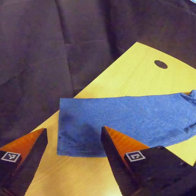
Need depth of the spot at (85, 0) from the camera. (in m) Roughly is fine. Around 0.37 meters.
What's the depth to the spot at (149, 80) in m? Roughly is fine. Around 0.32 meters.
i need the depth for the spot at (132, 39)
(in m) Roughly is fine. Around 0.50 meters.
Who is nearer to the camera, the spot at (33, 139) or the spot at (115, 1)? The spot at (33, 139).
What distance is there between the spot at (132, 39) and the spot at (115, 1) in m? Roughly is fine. Around 0.22 meters.
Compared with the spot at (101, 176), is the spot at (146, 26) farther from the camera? Yes.
